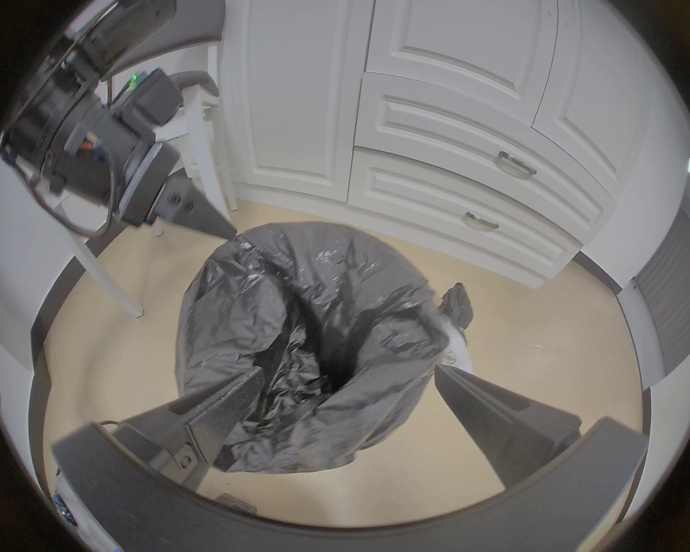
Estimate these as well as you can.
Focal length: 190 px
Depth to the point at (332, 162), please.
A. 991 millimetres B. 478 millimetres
B.
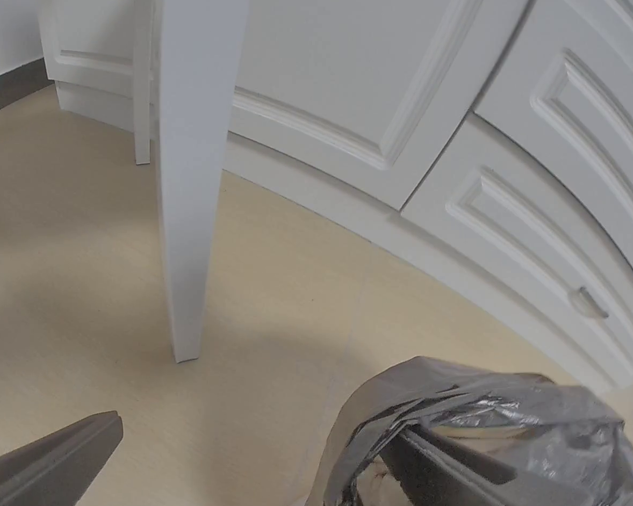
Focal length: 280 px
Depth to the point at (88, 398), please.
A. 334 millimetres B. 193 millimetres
B.
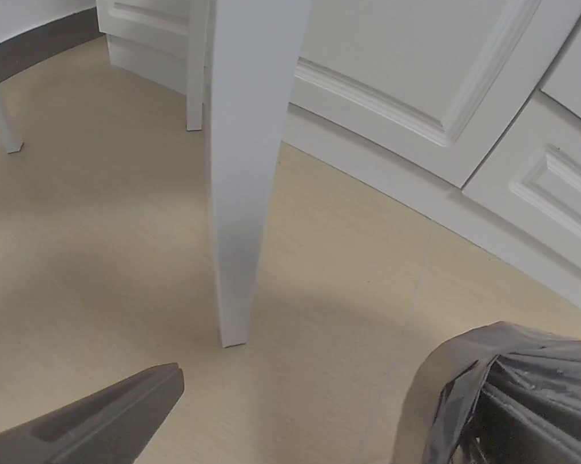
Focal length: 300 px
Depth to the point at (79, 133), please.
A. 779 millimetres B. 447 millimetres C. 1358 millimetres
B.
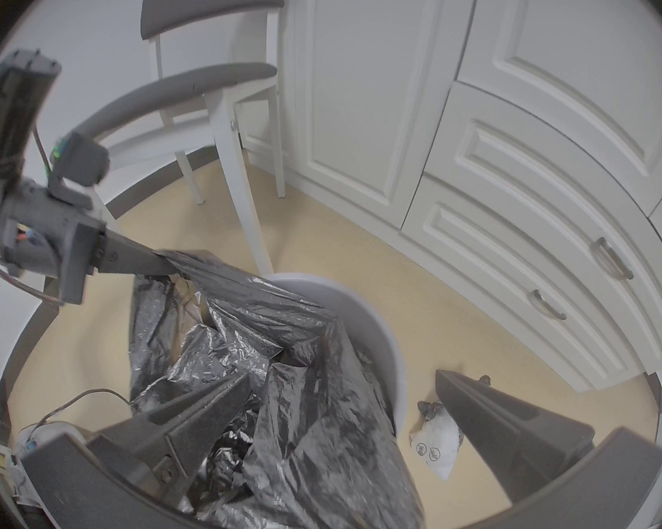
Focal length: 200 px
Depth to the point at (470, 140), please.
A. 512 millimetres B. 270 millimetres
B.
